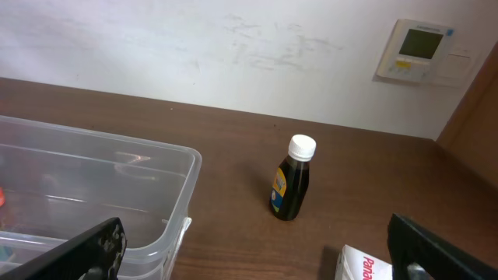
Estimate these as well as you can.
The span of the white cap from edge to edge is 1.2 in.
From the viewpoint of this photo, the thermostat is 23.1 in away.
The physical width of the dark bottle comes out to 1.5 in.
